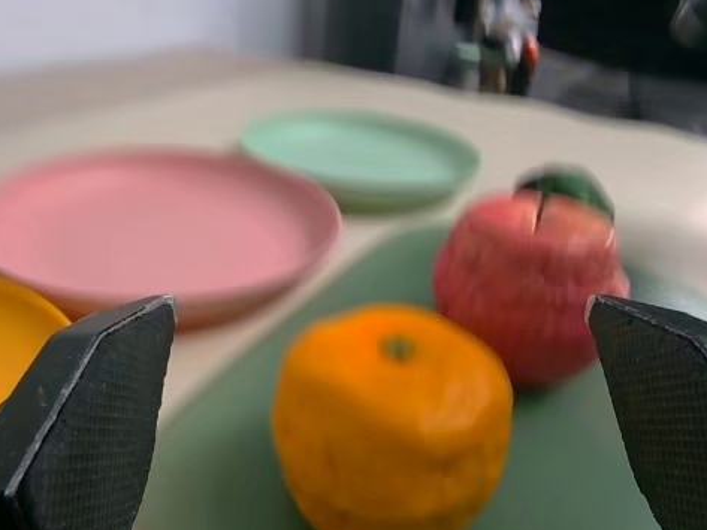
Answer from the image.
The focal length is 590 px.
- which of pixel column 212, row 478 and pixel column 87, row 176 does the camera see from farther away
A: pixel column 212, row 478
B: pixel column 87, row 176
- B
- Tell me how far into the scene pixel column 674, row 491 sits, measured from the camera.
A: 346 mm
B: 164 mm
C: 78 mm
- C
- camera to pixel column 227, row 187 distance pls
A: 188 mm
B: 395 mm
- B
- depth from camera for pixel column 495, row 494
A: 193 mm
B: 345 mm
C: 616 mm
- A
